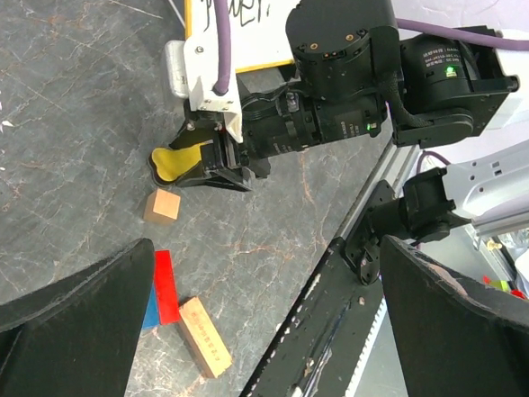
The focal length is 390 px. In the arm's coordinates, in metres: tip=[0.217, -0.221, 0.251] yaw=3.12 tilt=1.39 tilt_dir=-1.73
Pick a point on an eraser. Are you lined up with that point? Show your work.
Eraser: pixel (174, 161)
Where the gripper would land if lowered vertically: (96, 322)
Gap right in the picture ~ 0.044 m
Gap up in the picture ~ 0.162 m
Picture right, in the arm's axes = (cos(yaw), sin(yaw)) = (cos(3.12), sin(3.12)) = (-1.000, 0.022)
Picture up, in the arm's axes = (-sin(yaw), cos(yaw)) = (-0.022, -1.000)
Move = gap right * picture right + gap up * picture up = 0.044 * (-1.000, 0.022) + 0.162 * (-0.022, -1.000) = (-0.048, -0.161) m
New position = tip + move = (0.217, -0.221) + (-0.048, -0.161) = (0.169, -0.382) m
Distance to move = sqrt((-0.048)**2 + (-0.161)**2) = 0.168 m
Lined up (within 0.02 m)? 0.168 >= 0.02, so no
